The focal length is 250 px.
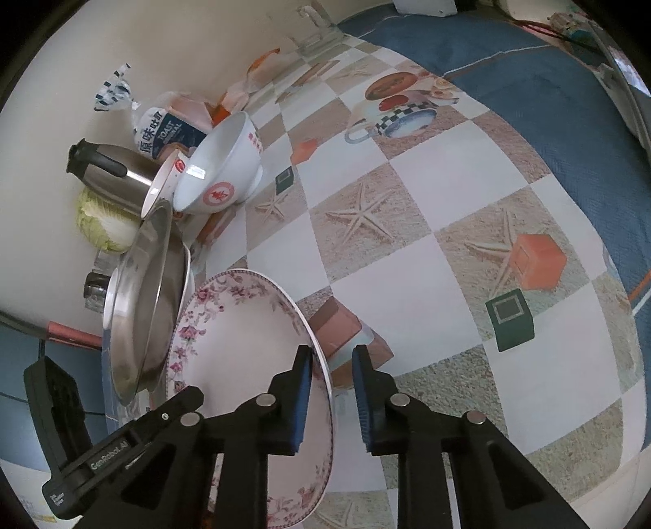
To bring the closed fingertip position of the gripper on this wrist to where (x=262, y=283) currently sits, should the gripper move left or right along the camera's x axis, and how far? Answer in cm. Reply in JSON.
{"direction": "left", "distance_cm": 4.1}

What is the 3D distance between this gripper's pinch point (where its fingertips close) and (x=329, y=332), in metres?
0.02

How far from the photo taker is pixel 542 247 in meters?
0.09

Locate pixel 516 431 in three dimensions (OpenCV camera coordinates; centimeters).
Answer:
(8.5, 6.6, 7.5)

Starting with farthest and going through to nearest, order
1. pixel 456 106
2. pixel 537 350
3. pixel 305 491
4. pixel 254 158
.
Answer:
1. pixel 254 158
2. pixel 456 106
3. pixel 305 491
4. pixel 537 350

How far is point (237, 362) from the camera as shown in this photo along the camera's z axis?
171 mm

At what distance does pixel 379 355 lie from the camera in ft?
0.40

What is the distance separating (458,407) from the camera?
0.310 feet

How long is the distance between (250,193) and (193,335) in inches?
5.64

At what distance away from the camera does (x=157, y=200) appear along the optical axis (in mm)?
249

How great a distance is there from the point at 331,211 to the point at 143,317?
274 millimetres

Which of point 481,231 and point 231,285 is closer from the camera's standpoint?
point 481,231

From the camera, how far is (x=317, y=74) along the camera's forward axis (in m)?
0.24

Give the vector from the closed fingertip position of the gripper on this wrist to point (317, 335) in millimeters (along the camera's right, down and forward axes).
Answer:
(-8, -8, 16)

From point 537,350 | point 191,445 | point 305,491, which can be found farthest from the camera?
point 305,491

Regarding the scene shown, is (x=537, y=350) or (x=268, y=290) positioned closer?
(x=537, y=350)

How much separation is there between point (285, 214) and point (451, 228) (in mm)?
124

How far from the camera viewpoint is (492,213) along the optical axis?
0.347 ft

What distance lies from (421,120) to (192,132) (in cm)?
38.7

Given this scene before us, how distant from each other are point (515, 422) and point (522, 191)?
0.12 m

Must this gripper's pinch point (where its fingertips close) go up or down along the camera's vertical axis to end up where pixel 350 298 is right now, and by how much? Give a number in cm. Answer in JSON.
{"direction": "up", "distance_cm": 3.0}

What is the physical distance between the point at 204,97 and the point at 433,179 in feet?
1.51

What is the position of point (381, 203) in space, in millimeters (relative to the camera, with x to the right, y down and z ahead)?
(31, -50, 143)

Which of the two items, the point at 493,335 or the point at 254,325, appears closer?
the point at 493,335

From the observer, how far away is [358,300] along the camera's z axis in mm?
136

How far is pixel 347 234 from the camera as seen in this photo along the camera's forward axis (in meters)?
0.15

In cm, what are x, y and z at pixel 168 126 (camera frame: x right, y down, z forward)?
(-27.5, -27.2, 29.2)
